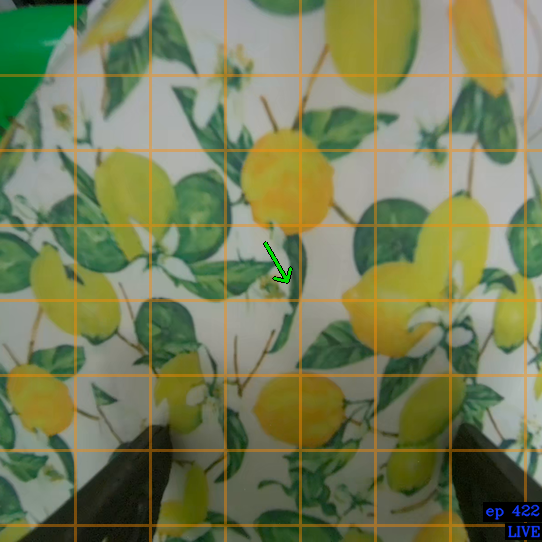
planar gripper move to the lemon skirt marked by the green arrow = 0.5 cm left, 5.0 cm up
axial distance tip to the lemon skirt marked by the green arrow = 0.8 cm
